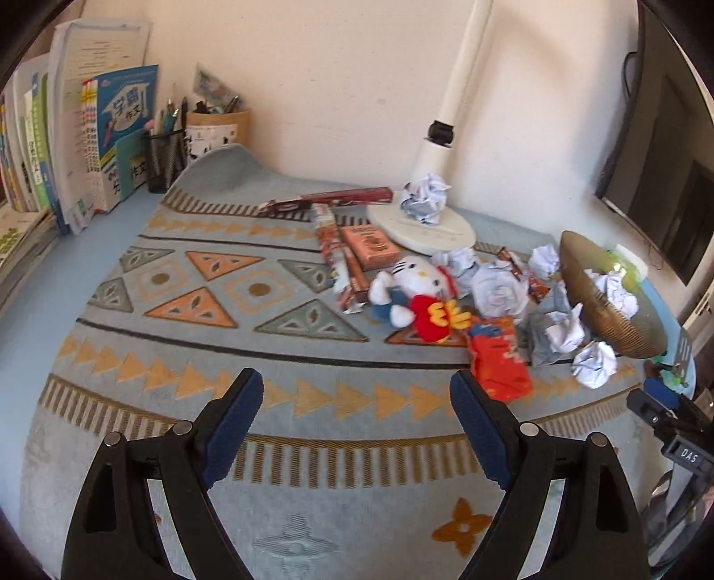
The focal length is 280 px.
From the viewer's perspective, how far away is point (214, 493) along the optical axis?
10.8 cm

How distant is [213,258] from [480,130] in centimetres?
43.0

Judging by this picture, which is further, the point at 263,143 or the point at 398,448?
the point at 263,143

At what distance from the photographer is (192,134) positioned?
0.269m

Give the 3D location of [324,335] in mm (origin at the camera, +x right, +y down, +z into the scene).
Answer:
(-22, 29, 206)

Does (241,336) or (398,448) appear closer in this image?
(398,448)

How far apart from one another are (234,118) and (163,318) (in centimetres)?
26.6

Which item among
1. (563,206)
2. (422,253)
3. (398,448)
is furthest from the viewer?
(563,206)

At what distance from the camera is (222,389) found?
0.156 m

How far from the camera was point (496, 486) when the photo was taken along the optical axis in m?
0.137

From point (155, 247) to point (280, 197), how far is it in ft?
0.601

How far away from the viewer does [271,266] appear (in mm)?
249

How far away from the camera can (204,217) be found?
291 mm

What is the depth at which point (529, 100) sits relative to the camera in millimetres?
298

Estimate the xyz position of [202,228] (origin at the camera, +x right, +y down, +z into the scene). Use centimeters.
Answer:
(-17.4, -8.0, 27.3)

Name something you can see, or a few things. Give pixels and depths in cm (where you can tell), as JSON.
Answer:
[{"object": "dark monitor", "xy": [665, 169]}, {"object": "ribbed golden bowl", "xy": [598, 307]}, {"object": "patterned mat", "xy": [222, 312], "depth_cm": 20.0}, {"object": "red-orange snack packet", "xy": [499, 362], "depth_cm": 18.7}, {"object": "white cat plush", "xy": [412, 290], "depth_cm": 21.9}]

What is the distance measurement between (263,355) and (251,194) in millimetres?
259

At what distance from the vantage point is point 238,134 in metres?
0.294
